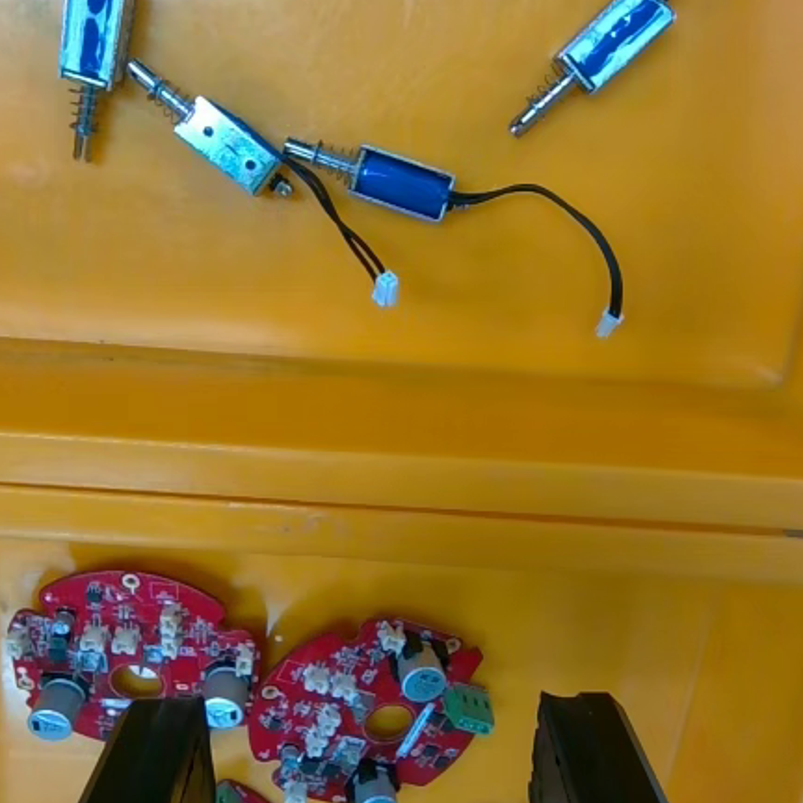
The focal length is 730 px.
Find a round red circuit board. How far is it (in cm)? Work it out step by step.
Position in the image: (168, 638)
Opposite edges: (13, 665), (251, 637)
Apparent size = √((251 - 13)² + (665 - 637)²) = 240 px
True size ≈ 9.0 cm
Distance = focal length × true size / apparent size = 730 × 9.0 / 240 = 27.4 cm
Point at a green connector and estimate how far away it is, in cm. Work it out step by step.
Position in the image: (465, 709)
Opposite edges: (445, 709), (491, 709)
Apparent size = 491 - 445 = 46 px
True size ≈ 1.8 cm
Distance = focal length × true size / apparent size = 730 × 1.8 / 46 = 28.6 cm
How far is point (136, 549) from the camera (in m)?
0.260
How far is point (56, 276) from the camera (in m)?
0.236
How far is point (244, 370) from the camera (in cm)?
23.5
